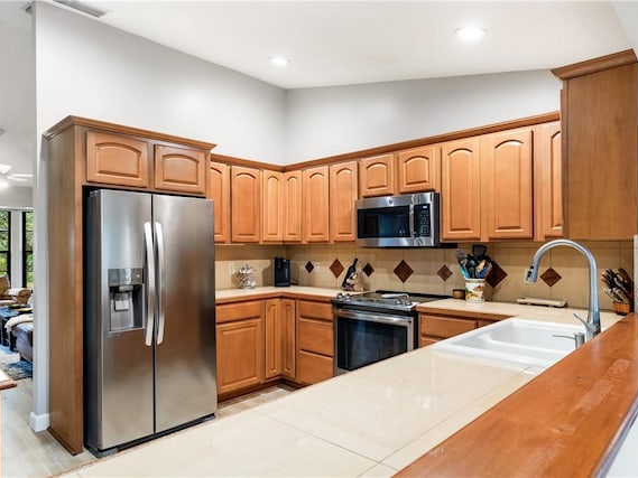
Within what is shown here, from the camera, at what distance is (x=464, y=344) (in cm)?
181

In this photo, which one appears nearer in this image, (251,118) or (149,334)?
(149,334)

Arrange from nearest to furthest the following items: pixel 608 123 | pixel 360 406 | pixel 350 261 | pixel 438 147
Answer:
pixel 360 406 → pixel 608 123 → pixel 438 147 → pixel 350 261

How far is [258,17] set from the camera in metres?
2.89

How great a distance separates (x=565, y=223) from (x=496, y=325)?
0.72 metres

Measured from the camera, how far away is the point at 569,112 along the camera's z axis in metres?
2.28

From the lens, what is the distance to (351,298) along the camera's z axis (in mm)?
3465

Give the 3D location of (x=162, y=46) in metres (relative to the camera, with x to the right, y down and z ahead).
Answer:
(-1.33, -1.63, 3.68)

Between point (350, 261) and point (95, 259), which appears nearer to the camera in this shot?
point (95, 259)

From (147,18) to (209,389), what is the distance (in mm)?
2732

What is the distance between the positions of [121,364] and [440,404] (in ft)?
7.35

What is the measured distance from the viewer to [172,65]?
12.3 feet

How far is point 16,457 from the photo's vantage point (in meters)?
2.70

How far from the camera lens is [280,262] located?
4.49 meters

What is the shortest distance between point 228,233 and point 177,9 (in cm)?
179

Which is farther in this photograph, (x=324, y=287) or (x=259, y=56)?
(x=324, y=287)

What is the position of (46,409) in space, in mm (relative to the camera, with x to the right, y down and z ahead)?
(-1908, 1194, 3048)

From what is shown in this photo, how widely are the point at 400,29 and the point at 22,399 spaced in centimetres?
425

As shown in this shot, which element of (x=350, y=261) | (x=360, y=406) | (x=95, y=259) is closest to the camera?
(x=360, y=406)

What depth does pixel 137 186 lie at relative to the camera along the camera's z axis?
2948 millimetres

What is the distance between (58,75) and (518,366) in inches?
133

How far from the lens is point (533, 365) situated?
1.45 metres

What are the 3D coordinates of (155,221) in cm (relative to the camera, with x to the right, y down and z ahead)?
(-108, -12, 285)
